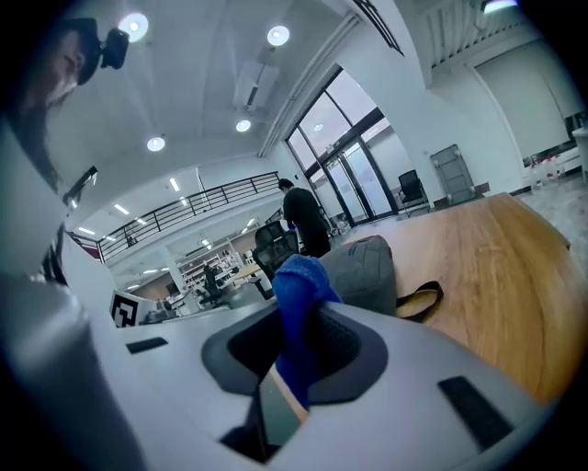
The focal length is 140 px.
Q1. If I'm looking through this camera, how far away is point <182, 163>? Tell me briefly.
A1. Estimated at 4.10m.

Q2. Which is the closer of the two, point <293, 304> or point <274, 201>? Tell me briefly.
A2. Point <293, 304>, it seems.

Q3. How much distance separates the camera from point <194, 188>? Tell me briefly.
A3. Estimated at 4.95m.

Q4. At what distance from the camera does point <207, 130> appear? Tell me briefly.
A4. Around 3.93m.

